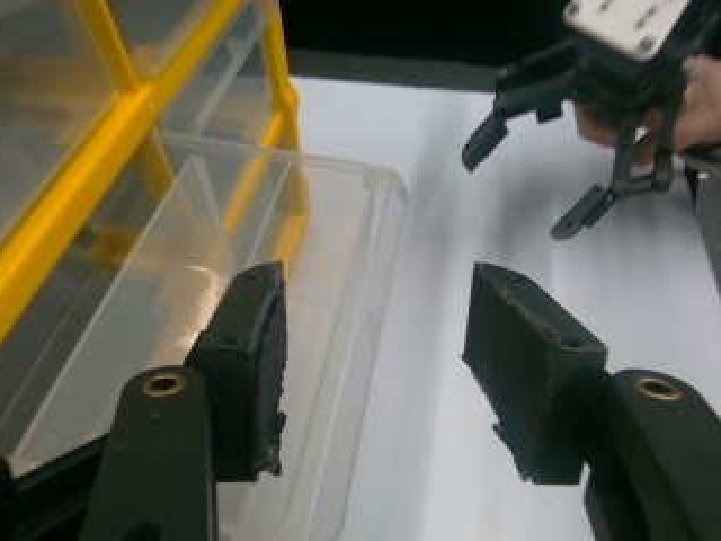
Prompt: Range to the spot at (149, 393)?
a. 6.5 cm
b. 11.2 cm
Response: a. 6.5 cm

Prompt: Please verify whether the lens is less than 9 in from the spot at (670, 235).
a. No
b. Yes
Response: a. No

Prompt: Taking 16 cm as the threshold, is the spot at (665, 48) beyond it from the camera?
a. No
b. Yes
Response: b. Yes

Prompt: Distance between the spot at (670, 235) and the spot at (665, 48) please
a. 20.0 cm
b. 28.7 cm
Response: a. 20.0 cm

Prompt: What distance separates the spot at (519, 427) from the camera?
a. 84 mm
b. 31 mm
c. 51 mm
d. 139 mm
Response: a. 84 mm

